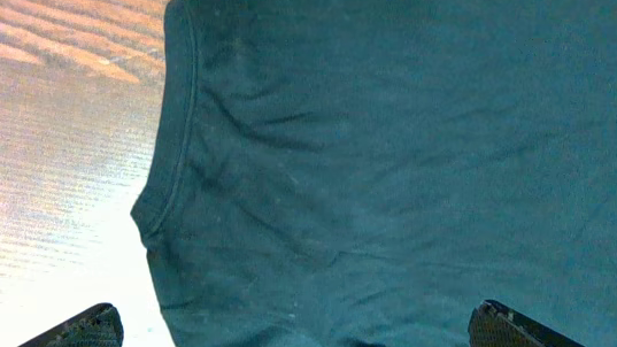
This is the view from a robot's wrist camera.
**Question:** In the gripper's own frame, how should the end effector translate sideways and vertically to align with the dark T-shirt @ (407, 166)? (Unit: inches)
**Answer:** right by 3.6, then down by 1.8

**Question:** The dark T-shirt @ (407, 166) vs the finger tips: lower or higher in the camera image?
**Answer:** higher

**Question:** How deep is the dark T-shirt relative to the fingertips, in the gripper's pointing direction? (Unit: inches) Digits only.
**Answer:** 8.4

